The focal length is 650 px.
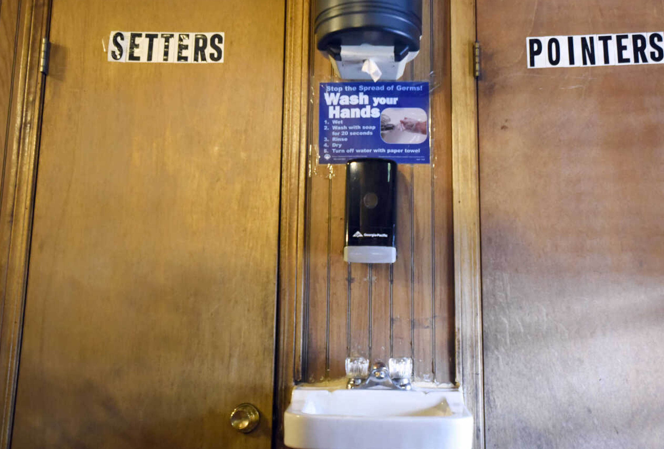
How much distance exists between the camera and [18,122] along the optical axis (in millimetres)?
2098

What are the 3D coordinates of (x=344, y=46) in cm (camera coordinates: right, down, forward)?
(4, -51, 189)

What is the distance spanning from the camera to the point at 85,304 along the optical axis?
6.54 feet

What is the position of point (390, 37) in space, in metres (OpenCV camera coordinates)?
(0.16, -0.53, 1.84)

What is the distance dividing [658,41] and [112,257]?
183 cm

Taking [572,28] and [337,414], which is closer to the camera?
[337,414]

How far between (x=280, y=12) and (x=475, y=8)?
624 millimetres

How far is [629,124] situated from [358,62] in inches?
34.1

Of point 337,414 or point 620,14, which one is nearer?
point 337,414

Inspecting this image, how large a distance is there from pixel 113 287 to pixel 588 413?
145 cm

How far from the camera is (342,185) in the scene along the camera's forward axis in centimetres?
201

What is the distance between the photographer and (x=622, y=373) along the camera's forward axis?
187 centimetres

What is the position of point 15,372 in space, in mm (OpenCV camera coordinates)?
(-930, 437, 1968)

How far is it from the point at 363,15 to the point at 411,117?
0.37m

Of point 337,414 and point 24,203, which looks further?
point 24,203

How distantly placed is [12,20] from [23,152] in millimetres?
439

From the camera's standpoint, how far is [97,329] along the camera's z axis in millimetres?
1977

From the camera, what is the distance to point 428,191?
6.54ft

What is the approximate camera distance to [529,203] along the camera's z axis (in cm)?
196

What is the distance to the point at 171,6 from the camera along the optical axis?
2129mm

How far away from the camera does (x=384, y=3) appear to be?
5.89 feet
